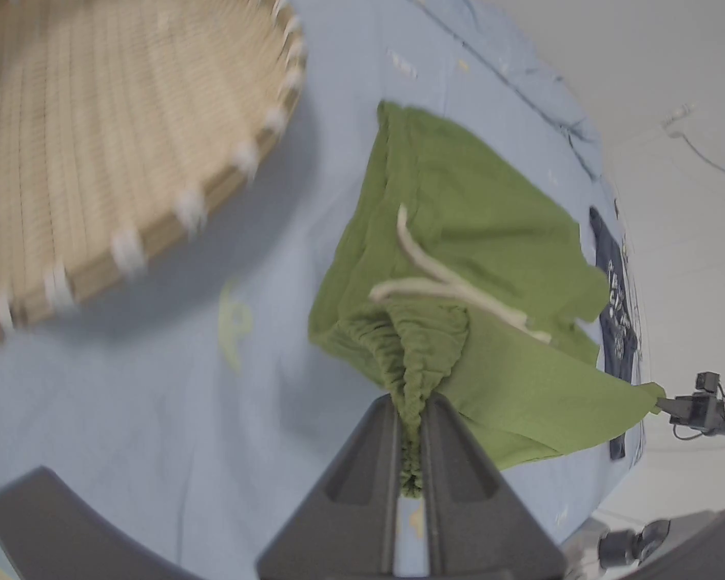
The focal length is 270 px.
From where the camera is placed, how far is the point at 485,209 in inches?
8.57

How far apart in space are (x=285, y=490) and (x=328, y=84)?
0.32m

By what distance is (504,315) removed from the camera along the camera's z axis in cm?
23.4

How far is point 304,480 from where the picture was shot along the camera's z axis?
15.2 cm

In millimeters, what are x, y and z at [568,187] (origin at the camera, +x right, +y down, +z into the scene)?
(489, -241, 487)

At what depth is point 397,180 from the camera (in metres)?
0.19

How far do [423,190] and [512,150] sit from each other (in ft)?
0.99

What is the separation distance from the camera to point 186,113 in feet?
0.46

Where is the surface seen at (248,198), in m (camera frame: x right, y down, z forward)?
(-0.077, -0.058, 0.166)

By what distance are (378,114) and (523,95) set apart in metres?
0.54

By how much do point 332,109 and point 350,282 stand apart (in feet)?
0.53

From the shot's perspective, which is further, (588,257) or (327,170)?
(588,257)

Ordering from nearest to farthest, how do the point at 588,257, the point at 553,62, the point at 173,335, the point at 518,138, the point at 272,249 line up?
the point at 173,335 < the point at 272,249 < the point at 518,138 < the point at 588,257 < the point at 553,62

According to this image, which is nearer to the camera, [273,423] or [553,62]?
[273,423]

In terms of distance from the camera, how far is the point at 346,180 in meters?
0.20

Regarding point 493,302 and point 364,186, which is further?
point 493,302

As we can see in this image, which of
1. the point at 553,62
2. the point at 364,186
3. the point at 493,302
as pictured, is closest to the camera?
the point at 364,186

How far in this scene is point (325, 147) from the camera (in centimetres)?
19.7

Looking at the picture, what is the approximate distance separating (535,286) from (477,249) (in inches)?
4.22

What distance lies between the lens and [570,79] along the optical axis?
975 millimetres

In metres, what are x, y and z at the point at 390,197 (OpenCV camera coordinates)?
(0.019, -0.066, 0.183)

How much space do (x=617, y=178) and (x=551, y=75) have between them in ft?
2.40

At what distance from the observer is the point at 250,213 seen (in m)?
0.17
